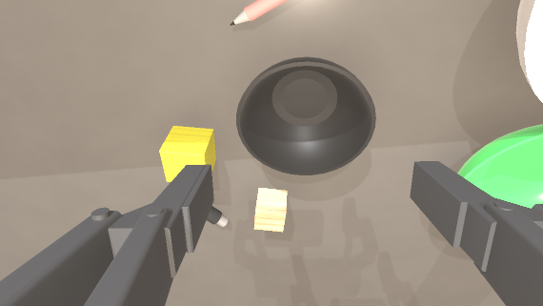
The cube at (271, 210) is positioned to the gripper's left.
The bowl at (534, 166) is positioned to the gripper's right.
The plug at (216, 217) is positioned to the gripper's left.
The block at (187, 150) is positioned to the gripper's left.
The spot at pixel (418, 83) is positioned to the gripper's right.
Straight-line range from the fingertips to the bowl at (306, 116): 153 mm.
